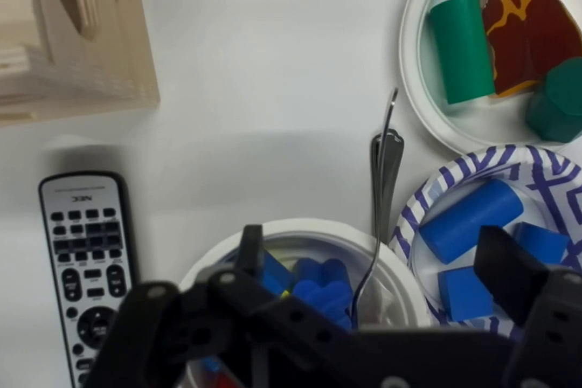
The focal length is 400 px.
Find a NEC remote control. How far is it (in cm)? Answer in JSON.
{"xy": [84, 201], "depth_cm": 23.7}
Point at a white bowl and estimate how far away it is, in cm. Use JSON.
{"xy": [302, 232], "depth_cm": 22.2}
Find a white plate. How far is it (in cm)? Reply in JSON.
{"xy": [475, 124], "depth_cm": 27.0}
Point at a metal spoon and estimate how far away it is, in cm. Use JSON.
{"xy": [395, 92], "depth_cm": 26.3}
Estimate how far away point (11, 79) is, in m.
0.12
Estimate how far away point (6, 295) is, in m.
0.27
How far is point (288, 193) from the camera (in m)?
0.27
